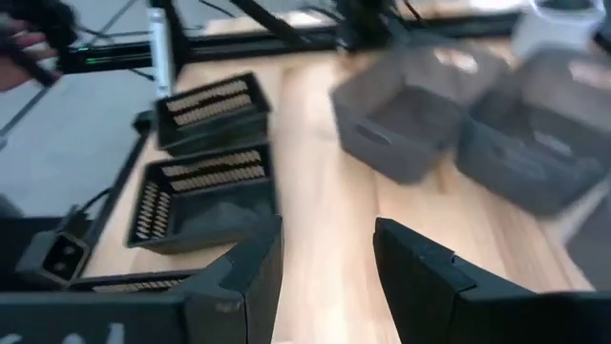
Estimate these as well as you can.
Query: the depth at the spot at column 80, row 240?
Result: around 35.1 centimeters
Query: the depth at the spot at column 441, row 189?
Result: around 36.3 centimeters
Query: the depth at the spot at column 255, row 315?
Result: around 7.0 centimeters
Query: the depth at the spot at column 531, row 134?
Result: around 40.4 centimeters
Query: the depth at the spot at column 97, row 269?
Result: around 34.5 centimeters
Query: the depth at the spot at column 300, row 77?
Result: around 54.5 centimeters
